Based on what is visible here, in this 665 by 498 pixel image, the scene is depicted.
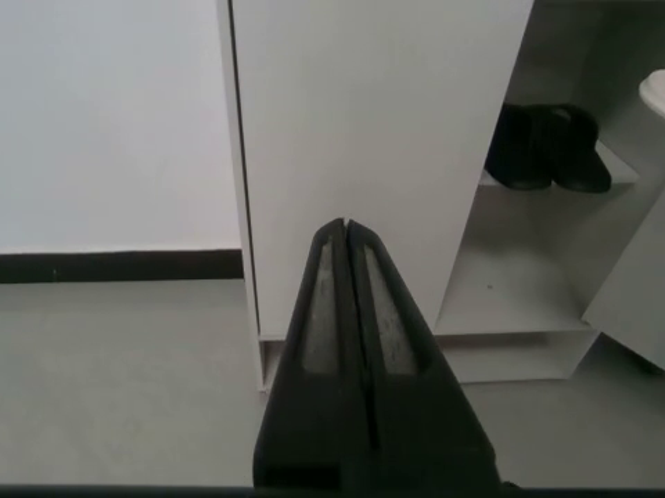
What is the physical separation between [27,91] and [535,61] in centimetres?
75.7

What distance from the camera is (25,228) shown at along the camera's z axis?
0.789m

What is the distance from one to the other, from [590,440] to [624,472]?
0.055m

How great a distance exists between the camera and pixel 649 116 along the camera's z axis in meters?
0.582

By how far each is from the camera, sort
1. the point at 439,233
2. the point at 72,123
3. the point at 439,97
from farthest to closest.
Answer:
the point at 72,123
the point at 439,233
the point at 439,97

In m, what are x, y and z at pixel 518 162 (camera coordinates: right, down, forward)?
(0.238, -0.111, 0.594)

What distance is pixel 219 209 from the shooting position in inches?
31.68

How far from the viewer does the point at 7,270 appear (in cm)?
83.2

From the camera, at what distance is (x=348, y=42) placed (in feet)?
1.233

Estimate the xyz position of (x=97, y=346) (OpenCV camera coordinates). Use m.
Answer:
(-0.415, 0.172, 0.774)

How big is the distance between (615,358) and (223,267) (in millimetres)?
743

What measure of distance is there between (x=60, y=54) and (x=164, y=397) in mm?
533

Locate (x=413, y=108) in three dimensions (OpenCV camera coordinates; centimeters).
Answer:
(7.4, -13.0, 42.4)

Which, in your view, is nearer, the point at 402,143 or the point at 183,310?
the point at 402,143

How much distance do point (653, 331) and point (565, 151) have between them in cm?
26.7

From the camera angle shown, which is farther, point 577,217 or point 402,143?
point 577,217

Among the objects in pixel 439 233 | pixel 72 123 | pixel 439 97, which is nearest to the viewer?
pixel 439 97

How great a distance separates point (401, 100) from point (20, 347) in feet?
2.524

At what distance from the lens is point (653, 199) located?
573 mm

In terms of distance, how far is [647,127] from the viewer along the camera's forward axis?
58.3 centimetres

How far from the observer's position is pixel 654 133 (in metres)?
0.574

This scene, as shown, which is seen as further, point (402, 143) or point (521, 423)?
point (521, 423)

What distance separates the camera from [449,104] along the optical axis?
0.426 metres
